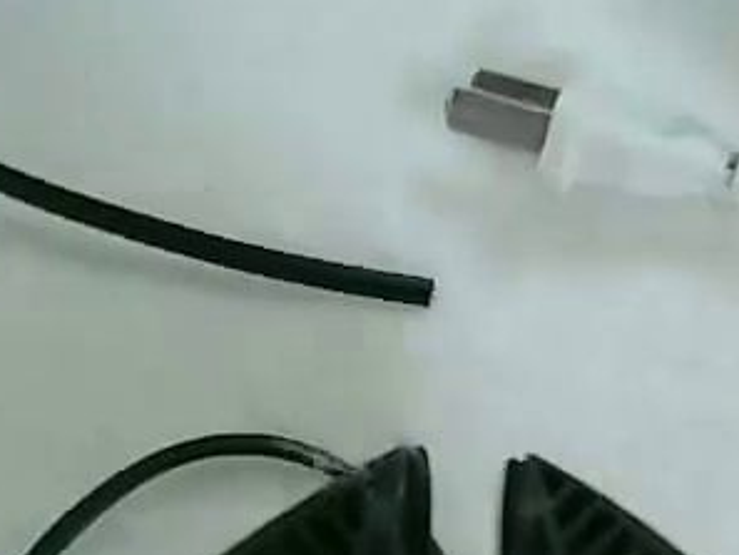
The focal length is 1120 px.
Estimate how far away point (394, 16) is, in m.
0.17
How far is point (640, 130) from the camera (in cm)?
14.7
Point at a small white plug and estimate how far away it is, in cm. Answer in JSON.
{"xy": [595, 140], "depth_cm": 14.4}
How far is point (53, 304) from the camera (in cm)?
17.9
